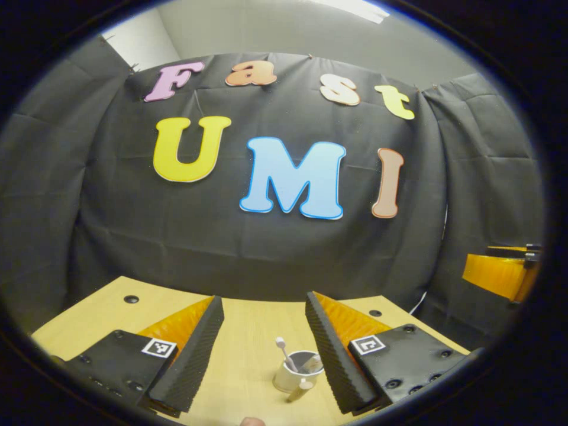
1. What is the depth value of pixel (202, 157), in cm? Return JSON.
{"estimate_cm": 60.9}
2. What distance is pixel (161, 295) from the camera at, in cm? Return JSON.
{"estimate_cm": 52.5}
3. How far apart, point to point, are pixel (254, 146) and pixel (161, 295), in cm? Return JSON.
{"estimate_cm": 71.6}
